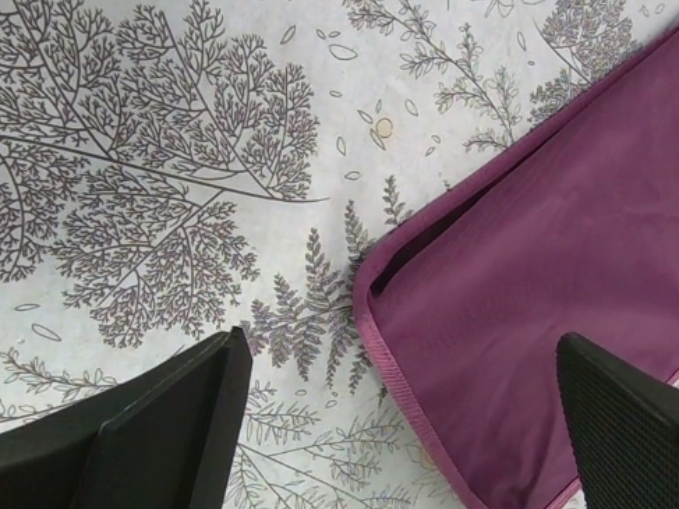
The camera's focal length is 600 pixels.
> What's the z-distance of the point at (29, 306) from the camera, in meters?
It's 0.181 m away.
> Looking at this photo, what's the depth of the point at (660, 483), in meters?
Somewhere near 0.082 m.
> I need to know which is nearer the camera, the point at (50, 501) or the point at (159, 332).
The point at (50, 501).
> Please verify whether the lens is less than 0.13 m from the point at (63, 371).
No
